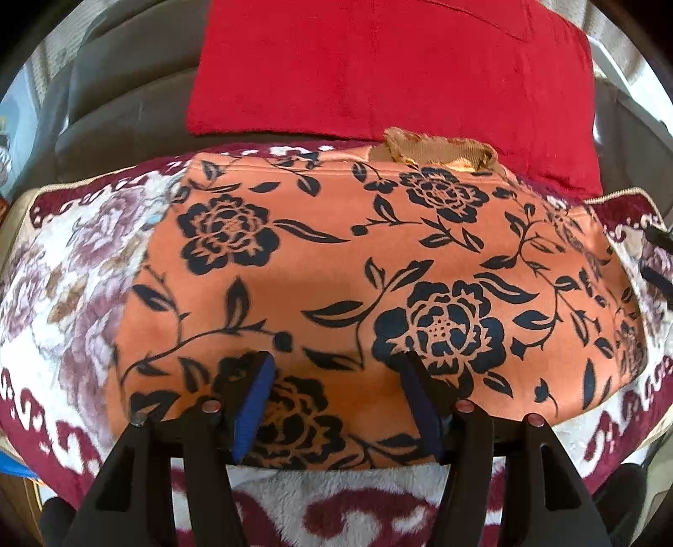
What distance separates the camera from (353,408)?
0.104m

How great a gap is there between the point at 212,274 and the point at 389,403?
0.375ft

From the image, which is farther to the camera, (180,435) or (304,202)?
(304,202)

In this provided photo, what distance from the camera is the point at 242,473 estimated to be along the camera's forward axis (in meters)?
0.103

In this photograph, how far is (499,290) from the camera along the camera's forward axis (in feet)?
0.420

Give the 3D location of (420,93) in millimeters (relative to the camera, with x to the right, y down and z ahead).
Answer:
(126, -287, 287)

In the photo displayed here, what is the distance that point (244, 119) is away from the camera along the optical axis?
291 mm

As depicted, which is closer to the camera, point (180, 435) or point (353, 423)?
point (180, 435)

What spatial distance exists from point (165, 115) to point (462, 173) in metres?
0.415

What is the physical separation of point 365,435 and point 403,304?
6.7 centimetres

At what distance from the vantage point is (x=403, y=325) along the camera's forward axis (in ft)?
0.403

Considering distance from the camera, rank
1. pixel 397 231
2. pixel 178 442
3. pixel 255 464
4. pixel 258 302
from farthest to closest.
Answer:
pixel 397 231, pixel 258 302, pixel 255 464, pixel 178 442

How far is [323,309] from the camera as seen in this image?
12.9 cm

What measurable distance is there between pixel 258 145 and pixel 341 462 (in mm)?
324

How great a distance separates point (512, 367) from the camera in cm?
10.4

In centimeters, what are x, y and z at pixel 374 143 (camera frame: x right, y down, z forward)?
(5.1, -19.0, 30.1)

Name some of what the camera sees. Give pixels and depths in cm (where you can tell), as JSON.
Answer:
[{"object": "plush blanket", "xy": [63, 274]}, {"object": "orange floral garment", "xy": [379, 286], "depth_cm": 13.6}]

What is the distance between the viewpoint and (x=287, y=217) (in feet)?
0.544
